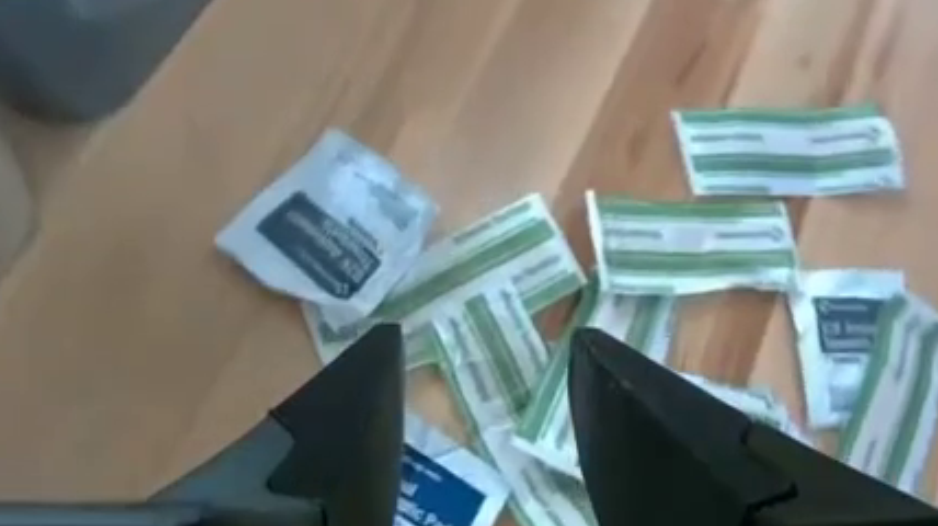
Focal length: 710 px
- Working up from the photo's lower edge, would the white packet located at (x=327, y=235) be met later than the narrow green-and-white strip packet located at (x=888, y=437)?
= yes
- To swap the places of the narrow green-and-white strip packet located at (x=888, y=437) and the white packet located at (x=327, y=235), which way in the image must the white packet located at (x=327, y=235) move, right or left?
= right
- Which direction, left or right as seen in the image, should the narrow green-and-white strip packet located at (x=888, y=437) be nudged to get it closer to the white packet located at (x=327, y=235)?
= left
